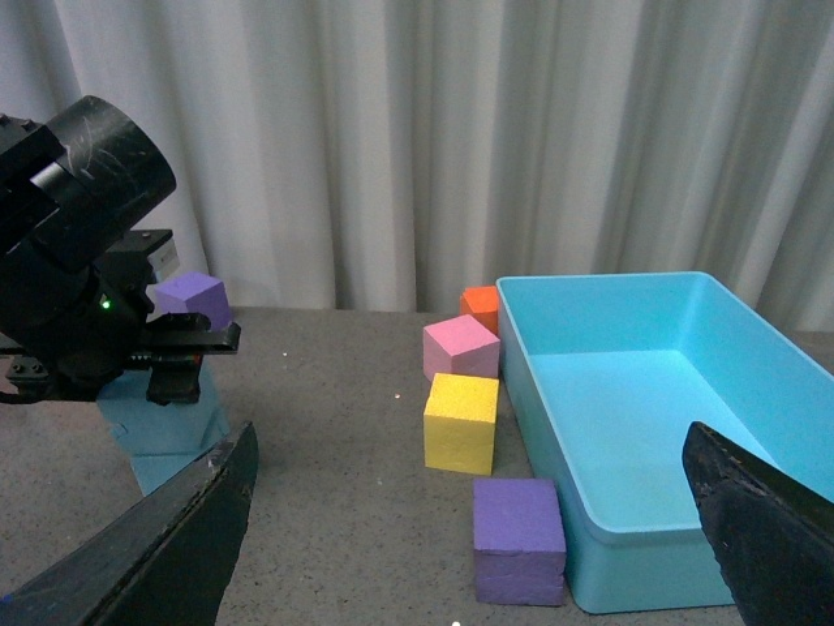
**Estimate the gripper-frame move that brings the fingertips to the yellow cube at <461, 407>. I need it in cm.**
right: 2.9; down: 21.6; forward: 26.8

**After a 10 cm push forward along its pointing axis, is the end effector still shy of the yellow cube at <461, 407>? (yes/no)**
yes

